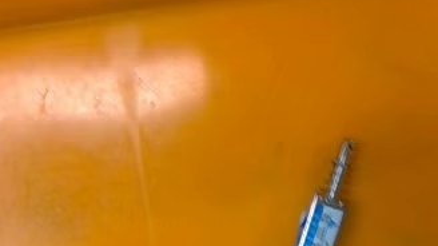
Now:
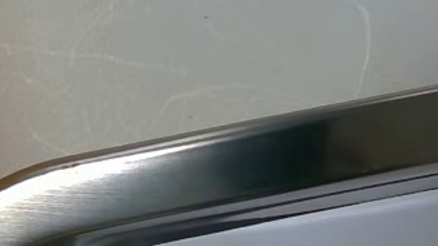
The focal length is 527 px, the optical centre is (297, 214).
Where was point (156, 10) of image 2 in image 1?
out of view
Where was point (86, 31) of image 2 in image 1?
out of view
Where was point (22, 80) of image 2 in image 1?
out of view
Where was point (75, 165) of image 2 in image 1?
out of view
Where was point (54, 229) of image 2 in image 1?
out of view
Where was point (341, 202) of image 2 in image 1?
out of view
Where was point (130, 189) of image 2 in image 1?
out of view
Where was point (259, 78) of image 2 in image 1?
out of view
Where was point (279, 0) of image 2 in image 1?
out of view
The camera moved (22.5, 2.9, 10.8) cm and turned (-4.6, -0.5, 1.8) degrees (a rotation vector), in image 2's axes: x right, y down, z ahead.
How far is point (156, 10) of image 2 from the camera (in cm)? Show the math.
Same point in image 1: out of view, so can't triangulate
Estimated depth ≈ 10.9 cm
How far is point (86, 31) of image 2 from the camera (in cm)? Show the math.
Same point in image 1: out of view, so can't triangulate
Estimated depth ≈ 10.9 cm
